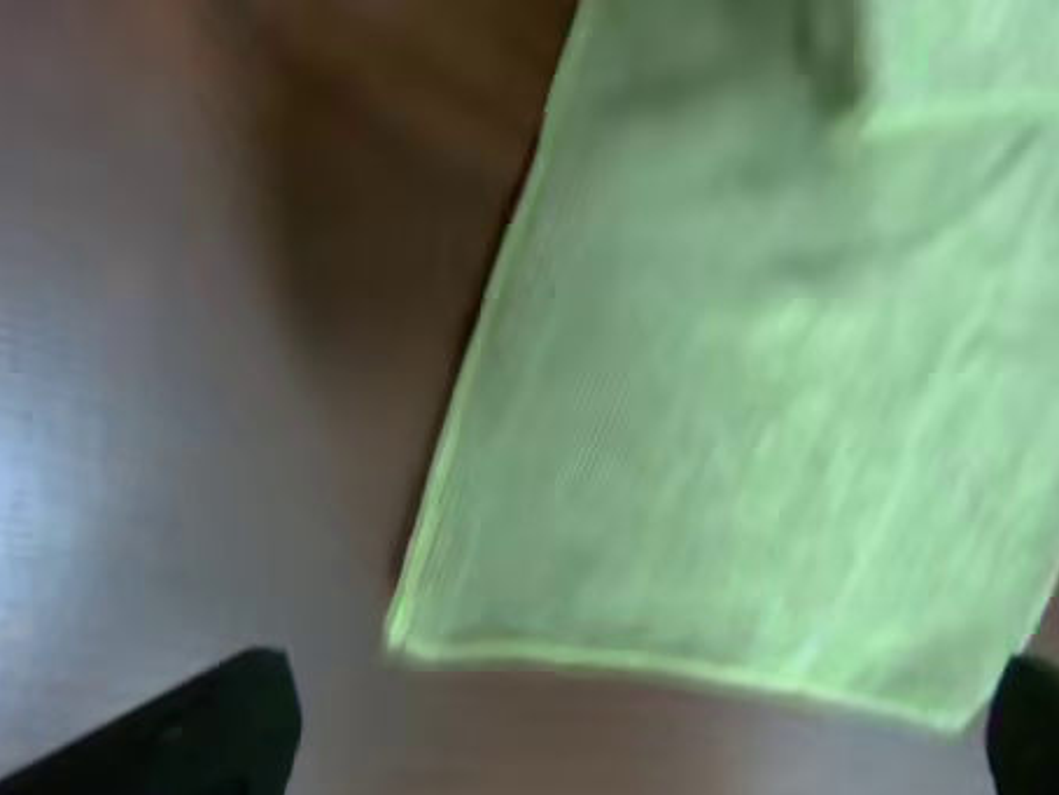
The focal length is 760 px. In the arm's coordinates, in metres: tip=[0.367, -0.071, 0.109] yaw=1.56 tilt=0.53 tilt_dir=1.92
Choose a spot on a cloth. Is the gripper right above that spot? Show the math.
Cloth: pixel (871, 229)
Where the gripper would land: (410, 439)
Offset right in the image ≈ 0.149 m
Offset up in the image ≈ 0.052 m
Image right, in the arm's axes = (cos(yaw), sin(yaw)) = (cos(1.56), sin(1.56)) = (0.011, 1.000)
Image up, in the arm's axes = (-sin(yaw), cos(yaw)) = (-1.000, 0.011)
Move = offset right × image right + offset up × image up = 0.149 × (0.011, 1.000) + 0.052 × (-1.000, 0.011) = (-0.050, 0.150) m
Target = tip + move = (0.367, -0.071) + (-0.050, 0.150) = (0.317, 0.079) m
Distance to move = √((-0.050)² + 0.150²) = 0.158 m
Lined up (within 0.02 m)? 0.158 ≥ 0.02, so no
